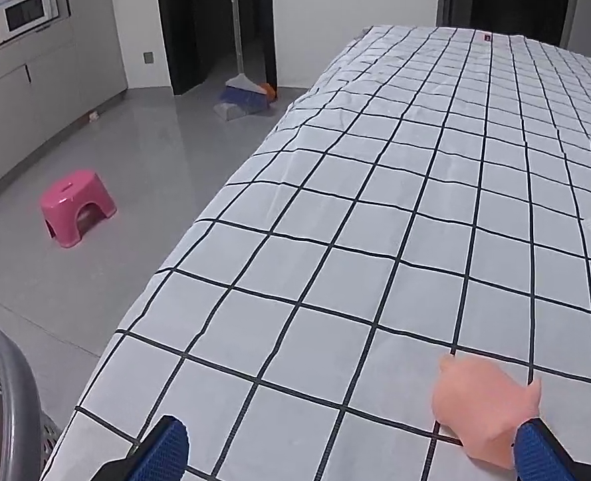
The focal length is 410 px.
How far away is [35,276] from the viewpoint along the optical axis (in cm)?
138.3

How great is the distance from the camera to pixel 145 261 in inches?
54.20

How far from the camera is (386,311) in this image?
0.622 ft

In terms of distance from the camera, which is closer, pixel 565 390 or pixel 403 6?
pixel 565 390

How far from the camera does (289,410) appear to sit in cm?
15.5

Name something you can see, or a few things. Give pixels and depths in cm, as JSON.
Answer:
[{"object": "broom", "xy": [242, 90], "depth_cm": 212.7}, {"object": "pink stool", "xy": [78, 205], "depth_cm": 148.0}, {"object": "crumpled pink scrap", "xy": [484, 410], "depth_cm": 12.1}]

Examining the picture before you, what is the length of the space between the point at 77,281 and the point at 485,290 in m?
1.451

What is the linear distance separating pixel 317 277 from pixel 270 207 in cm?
7.0

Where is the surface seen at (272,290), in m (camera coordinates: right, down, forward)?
(-0.012, 0.025, 0.207)

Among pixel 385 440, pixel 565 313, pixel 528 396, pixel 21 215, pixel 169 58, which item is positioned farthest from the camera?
pixel 169 58

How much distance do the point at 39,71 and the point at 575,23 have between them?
365.3 centimetres

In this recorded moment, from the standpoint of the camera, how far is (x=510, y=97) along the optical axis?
418mm

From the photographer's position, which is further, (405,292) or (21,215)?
(21,215)

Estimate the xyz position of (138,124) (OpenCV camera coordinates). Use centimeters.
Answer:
(-99.6, -75.4, 238.3)

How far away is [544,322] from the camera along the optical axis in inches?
6.88

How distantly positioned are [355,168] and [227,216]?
3.88 inches

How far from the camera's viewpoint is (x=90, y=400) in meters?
0.163

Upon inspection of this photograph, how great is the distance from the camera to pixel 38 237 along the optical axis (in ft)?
5.204
